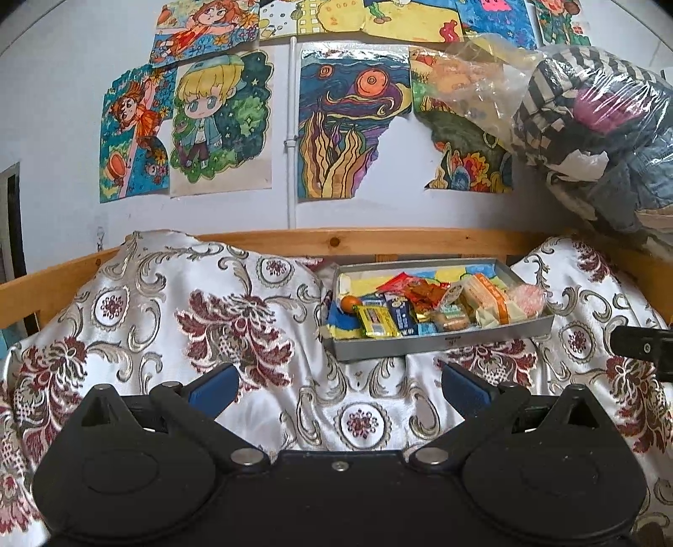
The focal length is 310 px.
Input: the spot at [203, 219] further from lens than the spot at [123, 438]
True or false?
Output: True
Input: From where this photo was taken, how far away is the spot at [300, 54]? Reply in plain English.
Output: Measured from the camera, the spot at [300, 54] is 58.9 cm away.
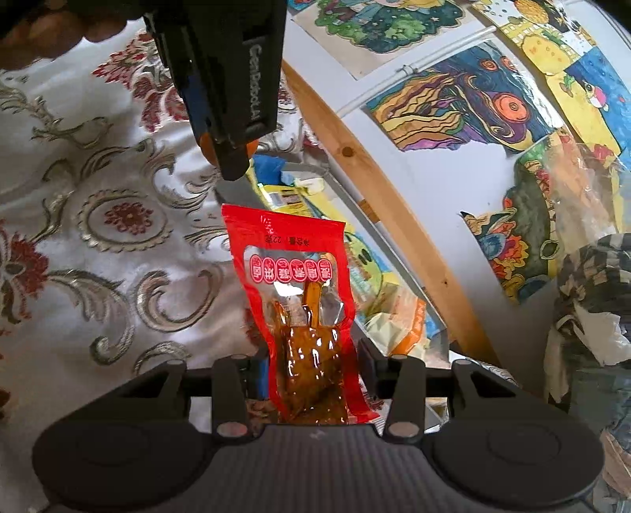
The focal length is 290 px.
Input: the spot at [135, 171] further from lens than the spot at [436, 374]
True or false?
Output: True
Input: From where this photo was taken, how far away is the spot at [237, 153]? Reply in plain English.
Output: Measured from the camera, the spot at [237, 153] is 15.3 cm away.
